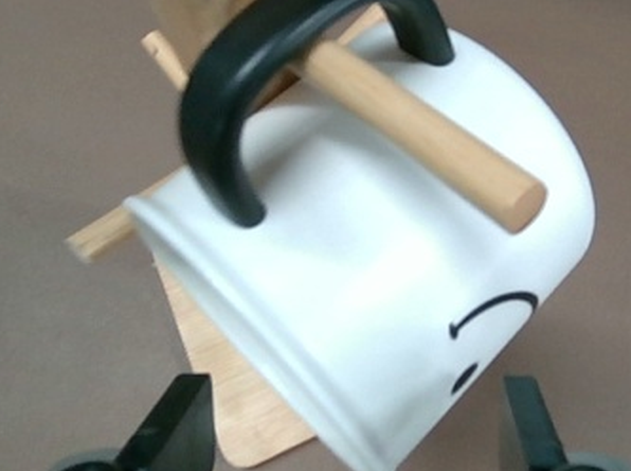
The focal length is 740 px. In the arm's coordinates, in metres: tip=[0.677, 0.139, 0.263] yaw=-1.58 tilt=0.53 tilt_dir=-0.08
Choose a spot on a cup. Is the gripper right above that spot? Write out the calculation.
Cup: at (357, 261)
Spot straight below the gripper: (354, 434)
Offset right in the picture ≈ 0.002 m
Offset up in the picture ≈ 0.033 m
Picture right, in the arm's axes = (cos(yaw), sin(yaw)) = (cos(-1.58), sin(-1.58)) = (-0.009, -1.000)
Picture up, in the arm's axes = (-sin(yaw), cos(yaw)) = (1.000, -0.009)
Move = offset right * picture right + offset up * picture up = 0.002 * (-0.009, -1.000) + 0.033 * (1.000, -0.009) = (0.033, -0.002) m
Target = tip + move = (0.677, 0.139) + (0.033, -0.002) = (0.710, 0.137) m
Distance to move = sqrt(0.033^2 + (-0.002)^2) = 0.033 m
Lined up (within 0.02 m)? 0.033 >= 0.02, so no
